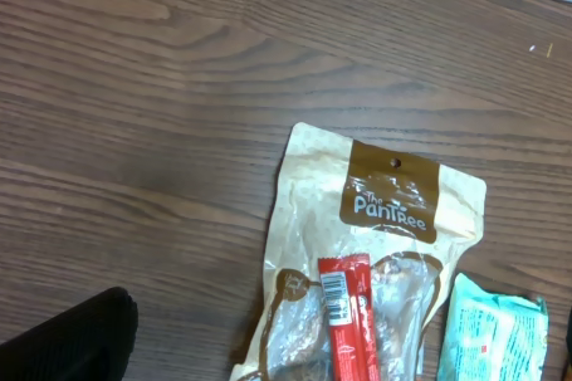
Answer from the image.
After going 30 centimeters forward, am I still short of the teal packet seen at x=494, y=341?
No.
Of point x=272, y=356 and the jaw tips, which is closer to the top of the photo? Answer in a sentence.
The jaw tips are closer to the top edge than point x=272, y=356.
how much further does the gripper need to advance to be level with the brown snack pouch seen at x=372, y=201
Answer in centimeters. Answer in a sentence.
The forward offset of the brown snack pouch seen at x=372, y=201 from the gripper's fingertips along the approach axis is 16 centimeters.
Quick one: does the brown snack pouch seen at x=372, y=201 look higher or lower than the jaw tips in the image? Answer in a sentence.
In the image, the brown snack pouch seen at x=372, y=201 appears higher than the jaw tips.
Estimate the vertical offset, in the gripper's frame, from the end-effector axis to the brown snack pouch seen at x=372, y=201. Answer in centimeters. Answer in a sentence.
The up/down offset of the brown snack pouch seen at x=372, y=201 from the tool axis, in the gripper frame, is 7 centimeters down.
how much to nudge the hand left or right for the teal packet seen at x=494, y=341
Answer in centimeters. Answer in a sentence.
The side offset from the fingertips to the teal packet seen at x=494, y=341 works out to 10 centimeters to the right.
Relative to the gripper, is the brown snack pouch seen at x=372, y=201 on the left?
No.
